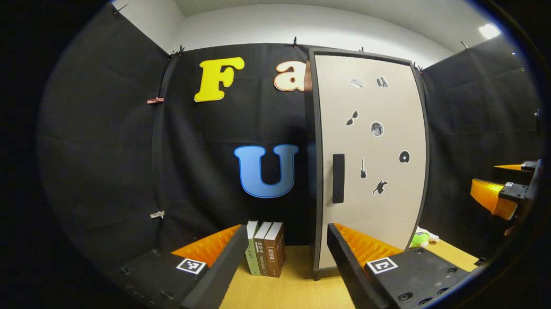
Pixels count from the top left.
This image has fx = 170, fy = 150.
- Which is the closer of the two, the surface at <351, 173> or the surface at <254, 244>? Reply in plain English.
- The surface at <351, 173> is closer to the camera.
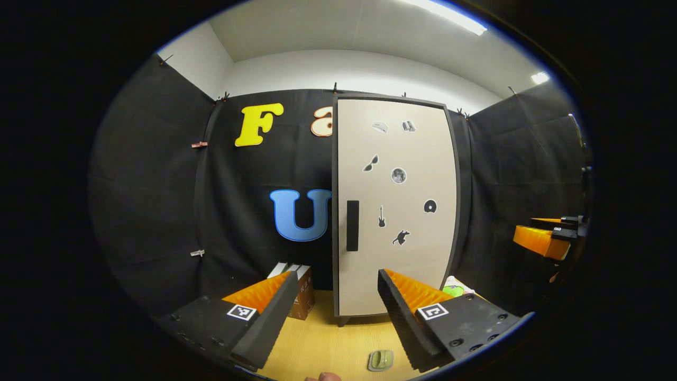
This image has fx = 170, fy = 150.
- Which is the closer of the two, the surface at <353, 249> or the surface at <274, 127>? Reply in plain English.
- The surface at <353, 249> is closer to the camera.
